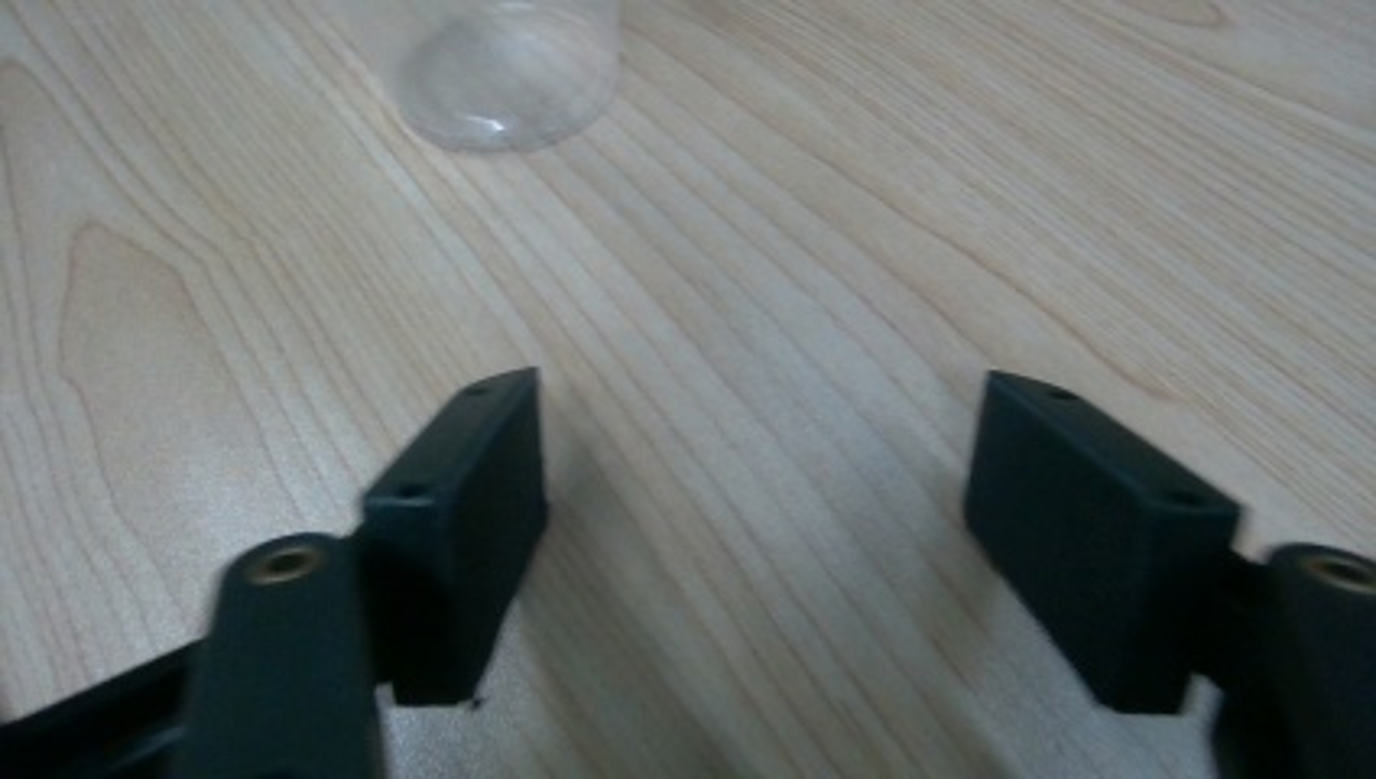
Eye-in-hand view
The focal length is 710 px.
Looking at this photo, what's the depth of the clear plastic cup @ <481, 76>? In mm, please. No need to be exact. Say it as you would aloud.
one hundred fifty-two millimetres
